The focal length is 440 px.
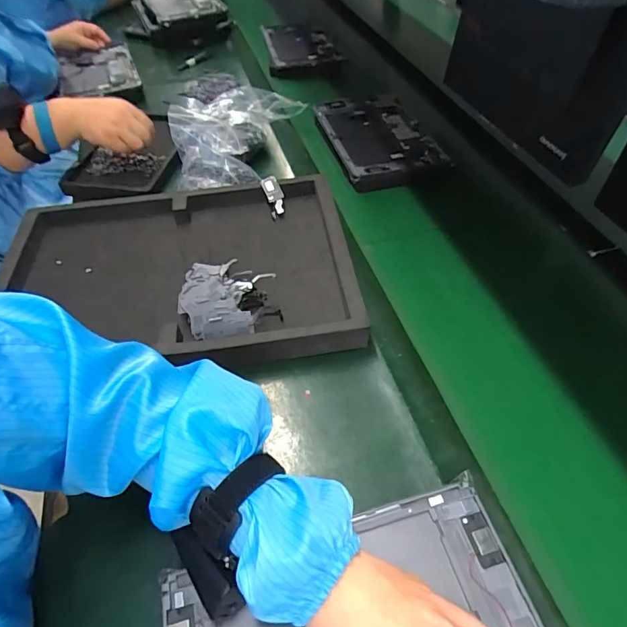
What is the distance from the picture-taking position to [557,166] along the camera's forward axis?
0.660m

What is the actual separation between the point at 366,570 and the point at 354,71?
1.026 meters

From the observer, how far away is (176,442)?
0.279m

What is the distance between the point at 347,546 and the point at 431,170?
0.613 metres

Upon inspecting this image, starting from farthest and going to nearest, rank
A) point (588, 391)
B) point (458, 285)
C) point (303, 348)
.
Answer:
point (588, 391) → point (458, 285) → point (303, 348)

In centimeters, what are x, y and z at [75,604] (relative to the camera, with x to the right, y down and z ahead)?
(-18.5, 22.6, 34.2)

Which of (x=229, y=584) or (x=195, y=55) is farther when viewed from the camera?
(x=195, y=55)

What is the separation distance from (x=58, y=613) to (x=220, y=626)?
131 millimetres

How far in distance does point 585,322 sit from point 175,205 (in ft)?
2.087

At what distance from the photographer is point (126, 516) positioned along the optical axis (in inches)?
15.17

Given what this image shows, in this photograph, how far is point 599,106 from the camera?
0.576 metres

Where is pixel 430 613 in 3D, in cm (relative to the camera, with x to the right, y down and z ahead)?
(6.9, 17.8, 25.9)

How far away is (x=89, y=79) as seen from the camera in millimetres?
882

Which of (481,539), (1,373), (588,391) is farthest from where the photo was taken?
(588,391)

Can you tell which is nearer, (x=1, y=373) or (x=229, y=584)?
(x=1, y=373)

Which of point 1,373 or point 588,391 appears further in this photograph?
point 588,391

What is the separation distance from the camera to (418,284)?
1.804ft

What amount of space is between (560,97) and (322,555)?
26.46 inches

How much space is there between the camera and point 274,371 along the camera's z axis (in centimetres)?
47.2

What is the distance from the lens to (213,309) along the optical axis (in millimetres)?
474

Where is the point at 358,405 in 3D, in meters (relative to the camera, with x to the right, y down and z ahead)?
(0.046, 0.093, 0.444)

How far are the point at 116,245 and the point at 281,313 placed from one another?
0.262 m

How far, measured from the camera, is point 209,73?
91.4 centimetres
